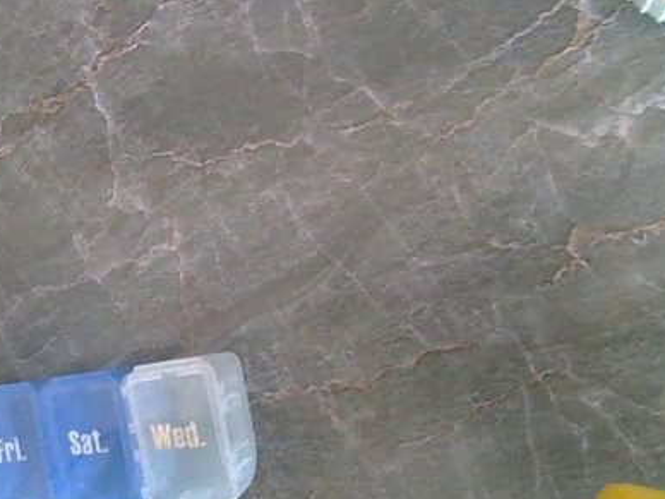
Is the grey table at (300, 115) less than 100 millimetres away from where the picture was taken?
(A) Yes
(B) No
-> B
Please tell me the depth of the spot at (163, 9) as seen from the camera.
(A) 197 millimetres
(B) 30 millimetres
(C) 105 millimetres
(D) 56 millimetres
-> A
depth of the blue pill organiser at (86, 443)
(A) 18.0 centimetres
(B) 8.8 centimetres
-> A
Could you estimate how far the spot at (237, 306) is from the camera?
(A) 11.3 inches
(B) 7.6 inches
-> B
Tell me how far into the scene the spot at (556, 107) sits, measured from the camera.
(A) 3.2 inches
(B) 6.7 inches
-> B
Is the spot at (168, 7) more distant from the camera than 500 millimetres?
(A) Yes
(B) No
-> B
